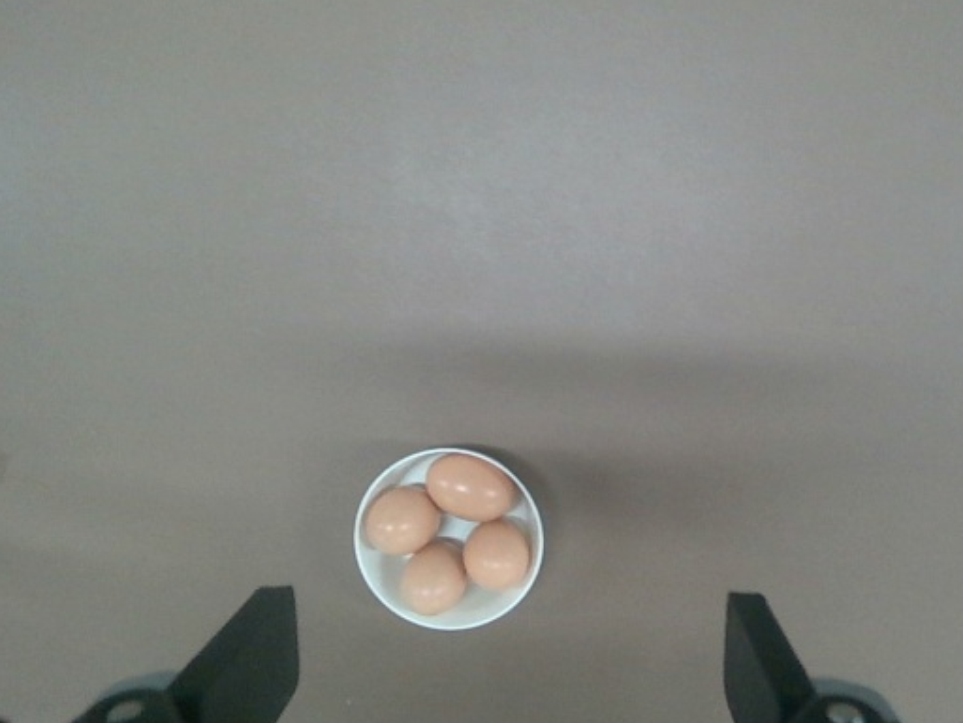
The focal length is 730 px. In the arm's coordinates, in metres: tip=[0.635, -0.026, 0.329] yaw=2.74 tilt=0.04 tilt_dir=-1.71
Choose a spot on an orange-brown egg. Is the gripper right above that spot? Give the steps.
Orange-brown egg: at (497, 548)
Spot straight below the gripper: (551, 393)
Offset right in the image ≈ -0.034 m
Offset up in the image ≈ -0.092 m
Image right, in the arm's axes = (cos(yaw), sin(yaw)) = (cos(2.74), sin(2.74)) = (-0.920, 0.391)
Image up, in the arm's axes = (-sin(yaw), cos(yaw)) = (-0.391, -0.920)
Move = offset right × image right + offset up × image up = -0.034 × (-0.920, 0.391) + (-0.092) × (-0.391, -0.920) = (0.067, 0.071) m
Goal = tip + move = (0.635, -0.026) + (0.067, 0.071) = (0.702, 0.045) m
Length of the move = √(0.067² + 0.071²) = 0.098 m
Lined up (within 0.02 m)? 0.098 ≥ 0.02, so no
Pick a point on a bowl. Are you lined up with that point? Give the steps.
Bowl: at (480, 605)
Spot straight below the gripper: (551, 393)
Offset right in the image ≈ -0.046 m
Offset up in the image ≈ -0.132 m
Image right, in the arm's axes = (cos(yaw), sin(yaw)) = (cos(2.74), sin(2.74)) = (-0.920, 0.391)
Image up, in the arm's axes = (-sin(yaw), cos(yaw)) = (-0.391, -0.920)
Move = offset right × image right + offset up × image up = -0.046 × (-0.920, 0.391) + (-0.132) × (-0.391, -0.920) = (0.094, 0.103) m
Goal = tip + move = (0.635, -0.026) + (0.094, 0.103) = (0.729, 0.077) m
Length of the move = √(0.094² + 0.103²) = 0.139 m
Lined up (within 0.02 m)? 0.139 ≥ 0.02, so no
